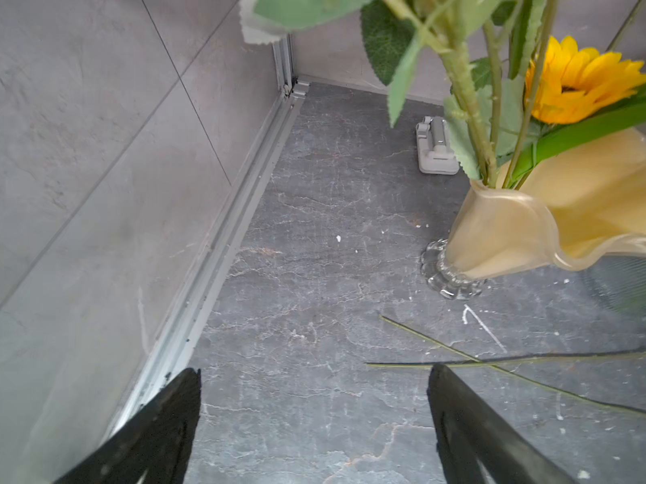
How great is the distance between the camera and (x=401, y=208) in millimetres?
455

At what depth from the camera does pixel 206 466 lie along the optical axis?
32.3 centimetres

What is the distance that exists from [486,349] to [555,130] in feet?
0.892

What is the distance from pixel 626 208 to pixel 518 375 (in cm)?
23.2

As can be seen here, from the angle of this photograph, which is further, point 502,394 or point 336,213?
point 336,213

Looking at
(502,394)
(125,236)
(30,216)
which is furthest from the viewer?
(502,394)

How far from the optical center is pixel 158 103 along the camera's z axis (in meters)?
0.311

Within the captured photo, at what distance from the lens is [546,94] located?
18.1 cm

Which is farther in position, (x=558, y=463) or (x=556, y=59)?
(x=558, y=463)

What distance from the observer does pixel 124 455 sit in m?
0.061

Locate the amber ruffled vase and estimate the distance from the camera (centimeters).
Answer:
[580, 217], 24.7 centimeters

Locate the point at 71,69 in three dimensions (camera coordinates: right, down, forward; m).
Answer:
(-0.215, -0.138, 0.218)

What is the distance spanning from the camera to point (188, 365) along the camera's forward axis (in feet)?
1.203

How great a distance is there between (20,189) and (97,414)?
293 mm

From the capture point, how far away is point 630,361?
14.46 inches

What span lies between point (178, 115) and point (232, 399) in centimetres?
35.2

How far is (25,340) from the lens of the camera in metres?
0.246

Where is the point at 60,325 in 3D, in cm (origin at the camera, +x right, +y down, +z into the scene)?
(-27.2, 8.1, 27.4)
